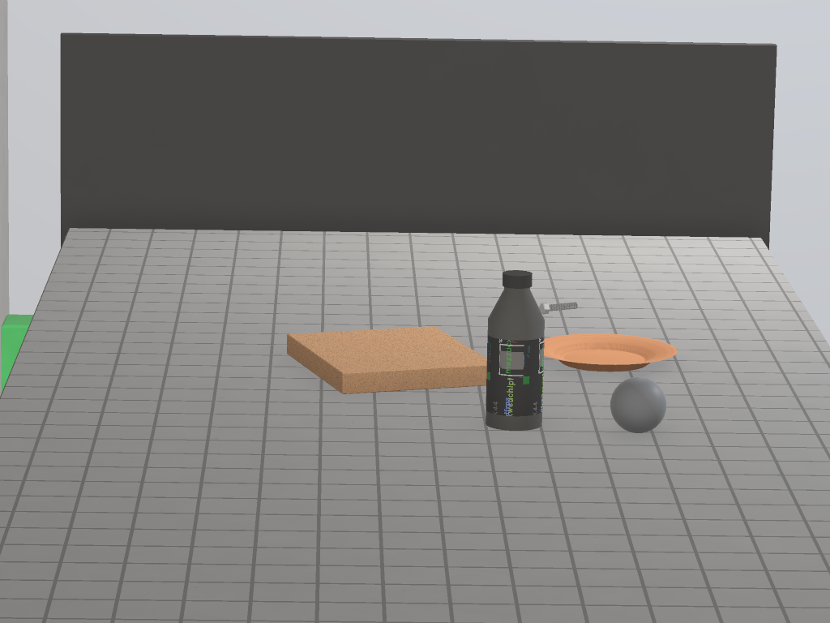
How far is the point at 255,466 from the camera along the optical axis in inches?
133.97

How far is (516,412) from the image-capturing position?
11.682 feet

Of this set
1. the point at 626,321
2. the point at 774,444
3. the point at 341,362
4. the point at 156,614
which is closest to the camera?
the point at 156,614

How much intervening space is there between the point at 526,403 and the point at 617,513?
1.074 ft

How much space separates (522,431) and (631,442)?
11.5cm

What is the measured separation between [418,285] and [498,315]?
0.732m

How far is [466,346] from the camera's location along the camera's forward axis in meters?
3.841

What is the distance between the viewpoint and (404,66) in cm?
457.8

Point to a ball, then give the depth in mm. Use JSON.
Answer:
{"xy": [638, 405], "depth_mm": 3533}

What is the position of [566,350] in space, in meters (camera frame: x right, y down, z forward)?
(0.167, 0.043, 3.908)

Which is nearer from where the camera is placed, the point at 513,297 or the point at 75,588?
the point at 75,588

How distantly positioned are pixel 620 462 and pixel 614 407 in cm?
11.5

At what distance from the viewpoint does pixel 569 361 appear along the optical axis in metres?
3.816

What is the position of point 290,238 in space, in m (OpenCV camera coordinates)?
(-0.161, -0.094, 4.566)

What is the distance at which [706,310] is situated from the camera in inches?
164.13

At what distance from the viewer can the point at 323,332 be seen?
153.45 inches

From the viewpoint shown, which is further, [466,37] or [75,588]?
[466,37]

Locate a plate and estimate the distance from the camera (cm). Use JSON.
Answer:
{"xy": [606, 351], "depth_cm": 391.8}

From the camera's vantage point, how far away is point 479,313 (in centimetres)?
412.7
